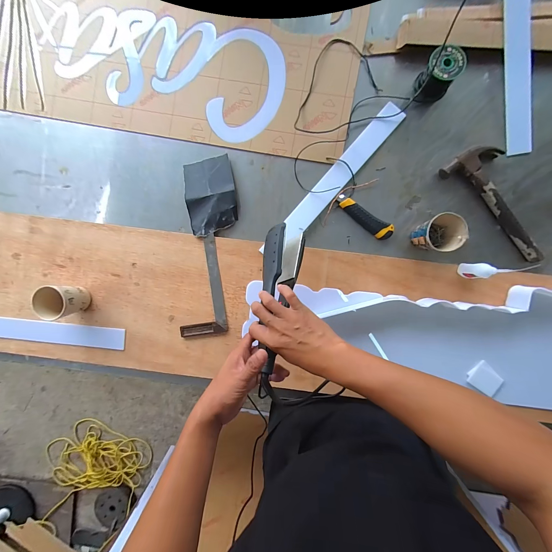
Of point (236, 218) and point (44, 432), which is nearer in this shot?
point (236, 218)

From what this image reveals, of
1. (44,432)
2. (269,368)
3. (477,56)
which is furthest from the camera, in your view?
(44,432)

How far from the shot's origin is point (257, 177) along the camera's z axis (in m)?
0.613

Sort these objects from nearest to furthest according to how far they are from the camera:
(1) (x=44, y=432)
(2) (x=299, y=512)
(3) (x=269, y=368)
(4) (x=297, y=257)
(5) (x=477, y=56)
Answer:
(2) (x=299, y=512)
(3) (x=269, y=368)
(4) (x=297, y=257)
(5) (x=477, y=56)
(1) (x=44, y=432)

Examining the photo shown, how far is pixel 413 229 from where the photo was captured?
60.4cm

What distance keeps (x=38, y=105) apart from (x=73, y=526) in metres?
2.039

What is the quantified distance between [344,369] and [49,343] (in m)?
0.717

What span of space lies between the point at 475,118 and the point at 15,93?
1129mm

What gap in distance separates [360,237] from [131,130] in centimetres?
60.7

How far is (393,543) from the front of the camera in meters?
0.226

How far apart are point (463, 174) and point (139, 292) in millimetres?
797

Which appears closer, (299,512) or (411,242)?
(299,512)

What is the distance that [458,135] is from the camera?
1.943ft

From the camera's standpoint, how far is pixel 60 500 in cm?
141.9

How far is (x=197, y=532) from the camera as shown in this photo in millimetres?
335

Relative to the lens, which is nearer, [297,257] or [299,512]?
[299,512]

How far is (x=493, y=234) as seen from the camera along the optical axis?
0.601 metres

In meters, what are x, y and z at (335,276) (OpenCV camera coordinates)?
(0.138, 0.002, 0.602)

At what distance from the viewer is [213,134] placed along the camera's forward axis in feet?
2.021

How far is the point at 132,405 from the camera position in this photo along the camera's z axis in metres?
1.417

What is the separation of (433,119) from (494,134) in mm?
139

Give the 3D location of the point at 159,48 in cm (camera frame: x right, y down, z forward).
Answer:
(-28.2, -54.9, 62.2)

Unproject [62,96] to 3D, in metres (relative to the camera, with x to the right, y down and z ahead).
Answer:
(-0.532, -0.446, 0.641)
